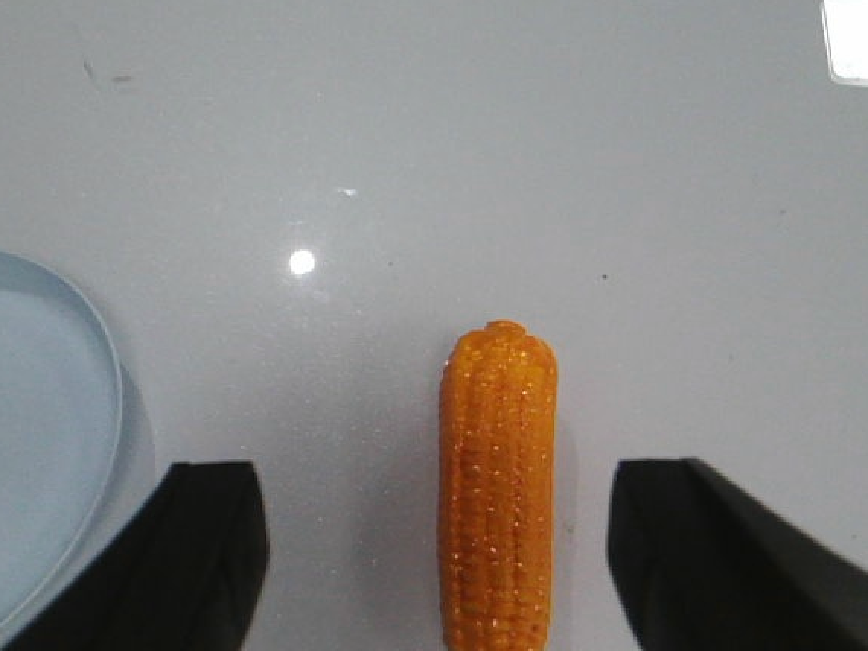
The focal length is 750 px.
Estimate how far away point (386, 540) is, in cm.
29.9
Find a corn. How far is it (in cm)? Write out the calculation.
Pixel: (500, 373)
Opposite edges: (439, 509), (552, 511)
Span in the image = √((552 - 439)² + (511 - 509)²) = 113 px
Physical span ≈ 4.0 cm
Depth = focal length · physical span / span in the image = 750 · 4.0 / 113 = 26.5 cm
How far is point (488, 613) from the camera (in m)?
0.250
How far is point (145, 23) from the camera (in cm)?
42.4
